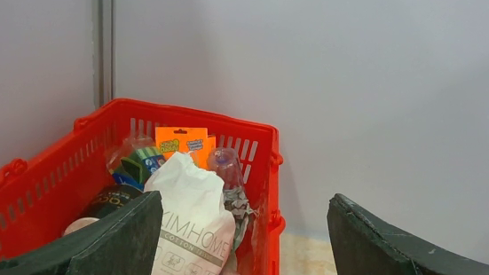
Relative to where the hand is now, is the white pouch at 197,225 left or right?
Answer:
left
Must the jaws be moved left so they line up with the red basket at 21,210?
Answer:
yes
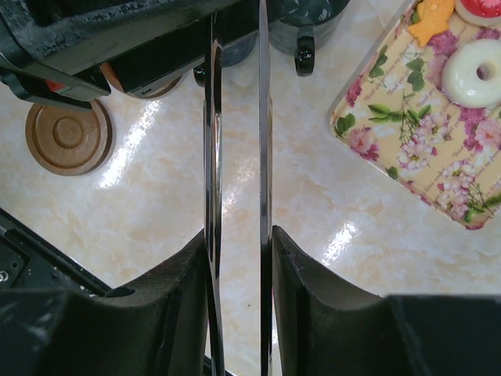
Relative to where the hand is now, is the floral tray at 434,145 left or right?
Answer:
right
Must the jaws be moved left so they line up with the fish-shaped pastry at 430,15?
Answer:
no
